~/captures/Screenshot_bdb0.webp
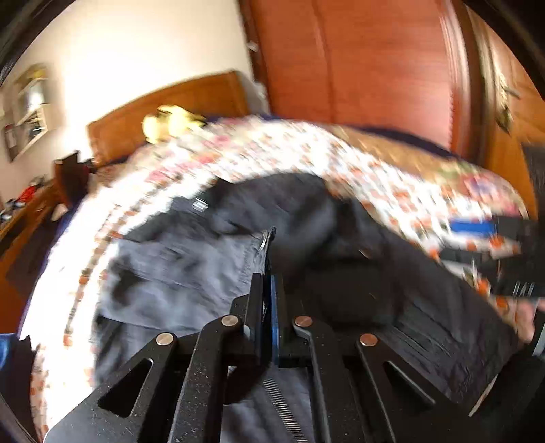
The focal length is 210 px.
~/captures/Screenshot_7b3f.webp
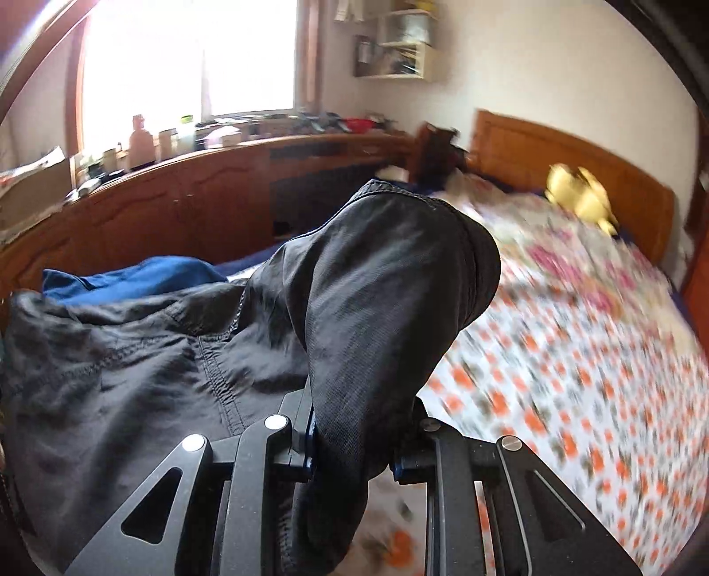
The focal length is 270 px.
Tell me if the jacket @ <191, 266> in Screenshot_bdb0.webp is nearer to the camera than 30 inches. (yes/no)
Yes

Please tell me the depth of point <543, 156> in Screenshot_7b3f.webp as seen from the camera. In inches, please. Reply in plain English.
Close to 42.5 inches.

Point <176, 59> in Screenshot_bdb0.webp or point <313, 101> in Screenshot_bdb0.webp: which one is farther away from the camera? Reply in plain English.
Point <176, 59> in Screenshot_bdb0.webp, I'd say.

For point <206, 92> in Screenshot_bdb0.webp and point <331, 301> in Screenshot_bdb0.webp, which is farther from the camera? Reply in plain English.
Point <206, 92> in Screenshot_bdb0.webp is deeper.

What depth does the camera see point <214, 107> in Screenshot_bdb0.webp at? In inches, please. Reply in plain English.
Depth: 59.2 inches.

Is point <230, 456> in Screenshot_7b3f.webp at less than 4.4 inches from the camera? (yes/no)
Yes

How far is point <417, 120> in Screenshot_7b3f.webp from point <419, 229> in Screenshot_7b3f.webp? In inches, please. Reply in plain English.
My estimate is 77.0 inches.

